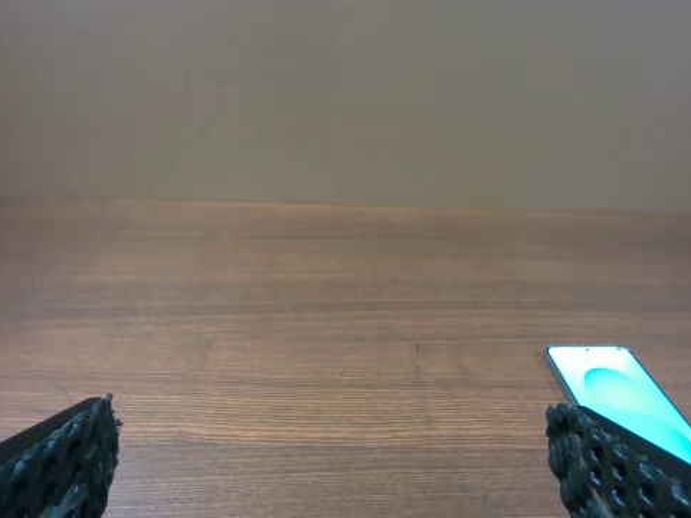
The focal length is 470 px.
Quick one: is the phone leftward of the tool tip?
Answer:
no
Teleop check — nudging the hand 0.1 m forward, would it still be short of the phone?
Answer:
yes
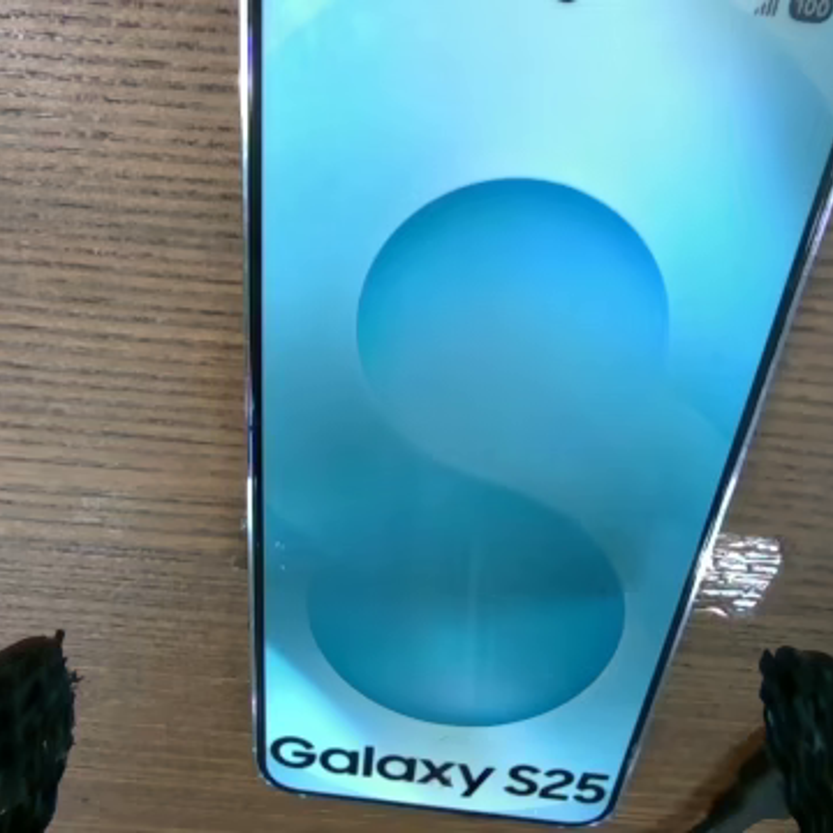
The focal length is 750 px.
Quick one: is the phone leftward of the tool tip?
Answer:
no
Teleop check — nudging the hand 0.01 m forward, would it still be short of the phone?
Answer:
yes
